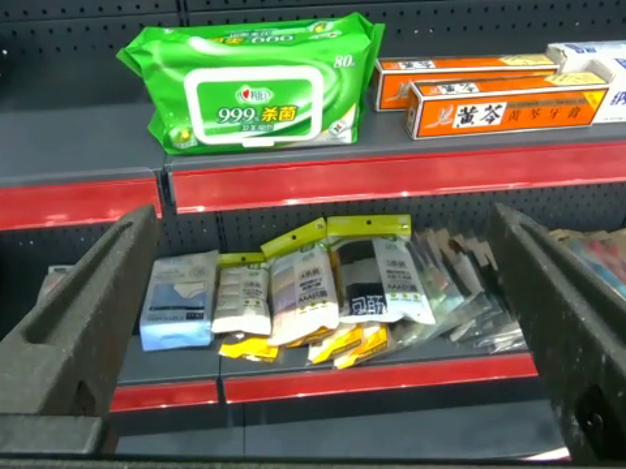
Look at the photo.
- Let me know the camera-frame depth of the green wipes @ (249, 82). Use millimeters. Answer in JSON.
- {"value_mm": 346}
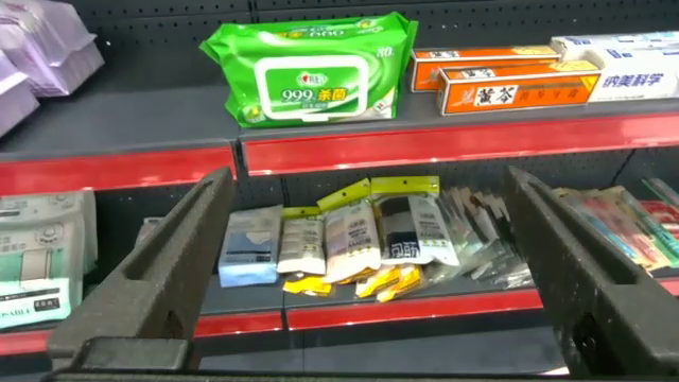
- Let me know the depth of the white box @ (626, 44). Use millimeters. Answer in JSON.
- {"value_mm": 439}
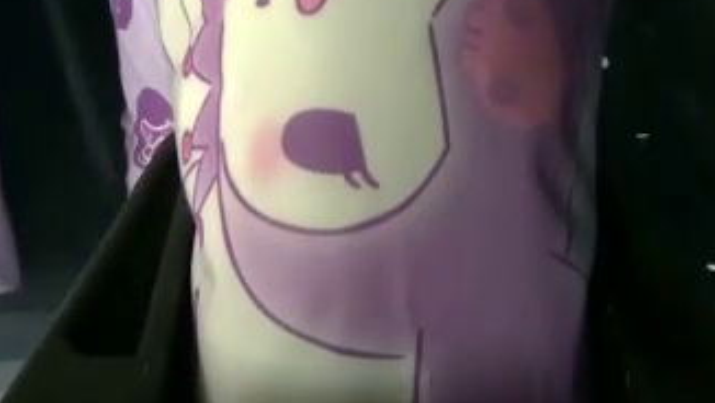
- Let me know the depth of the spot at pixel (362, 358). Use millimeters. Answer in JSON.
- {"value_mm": 77}
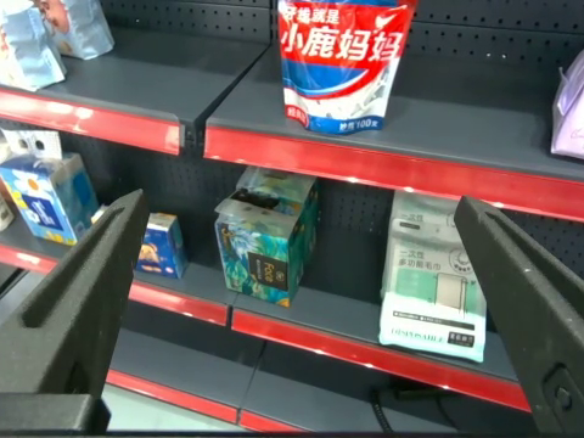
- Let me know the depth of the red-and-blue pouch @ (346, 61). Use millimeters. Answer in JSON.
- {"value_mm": 425}
